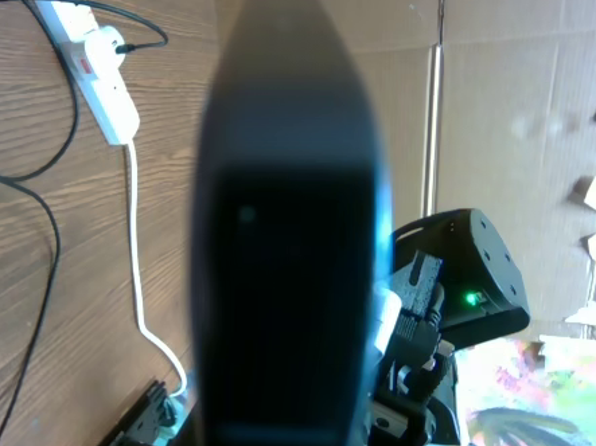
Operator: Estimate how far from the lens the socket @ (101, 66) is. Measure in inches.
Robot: roughly 19.5 inches
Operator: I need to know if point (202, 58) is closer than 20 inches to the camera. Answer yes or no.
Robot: no
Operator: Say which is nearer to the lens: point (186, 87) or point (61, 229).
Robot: point (61, 229)
